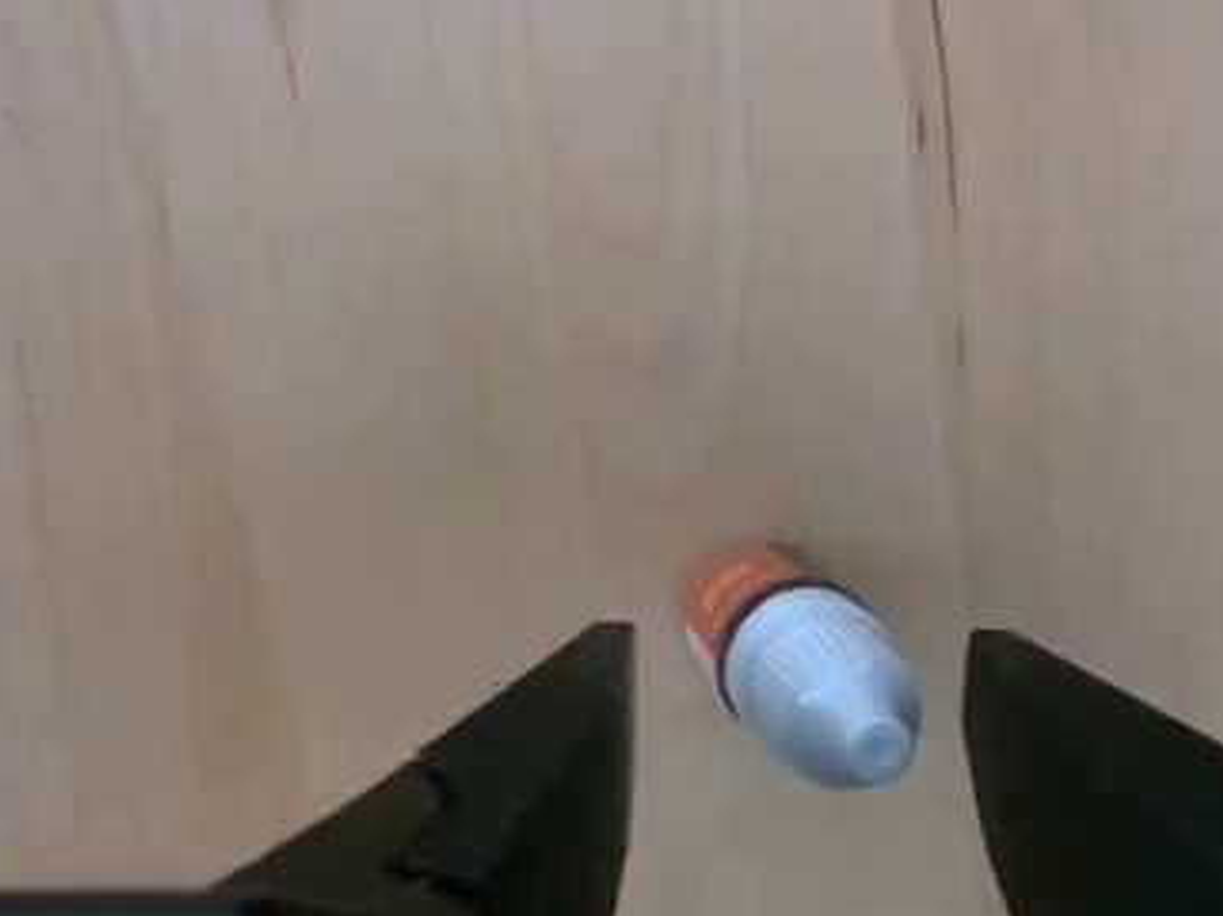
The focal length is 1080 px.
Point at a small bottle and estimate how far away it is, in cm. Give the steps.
Position in the image: (791, 647)
Endpoints: (750, 725), (865, 610)
Size in pixels = sqrt((865 - 750)**2 + (725 - 610)**2) = 163 px
Actual size ~ 1.7 cm
Distance = focal length * actual size / size in pixels = 1080 * 1.7 / 163 = 11.3 cm
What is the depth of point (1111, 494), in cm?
15.3
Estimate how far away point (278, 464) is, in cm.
13.3
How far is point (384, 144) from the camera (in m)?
0.129
